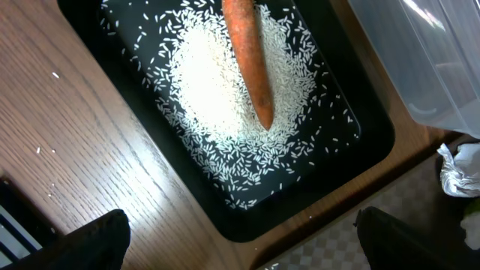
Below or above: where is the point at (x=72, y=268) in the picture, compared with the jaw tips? below
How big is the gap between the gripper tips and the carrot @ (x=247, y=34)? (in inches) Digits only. 6.6
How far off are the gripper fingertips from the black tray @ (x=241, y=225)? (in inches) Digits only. 6.5
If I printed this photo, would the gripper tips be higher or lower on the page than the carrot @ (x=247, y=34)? lower
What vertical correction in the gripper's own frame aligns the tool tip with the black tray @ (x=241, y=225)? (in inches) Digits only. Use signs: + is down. 4.8
